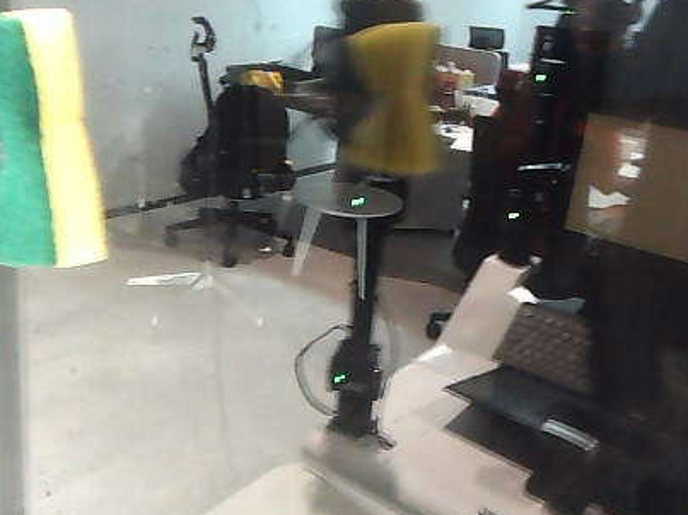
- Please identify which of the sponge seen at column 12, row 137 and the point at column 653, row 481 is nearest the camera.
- The sponge seen at column 12, row 137.
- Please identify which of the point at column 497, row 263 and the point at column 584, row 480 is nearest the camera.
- The point at column 584, row 480.
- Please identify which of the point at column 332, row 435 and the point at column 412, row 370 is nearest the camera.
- The point at column 332, row 435.
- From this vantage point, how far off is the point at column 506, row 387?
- About 1.33 metres.
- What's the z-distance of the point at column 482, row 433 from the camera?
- About 1.25 metres.
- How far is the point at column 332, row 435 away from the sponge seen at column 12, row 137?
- About 0.96 metres.
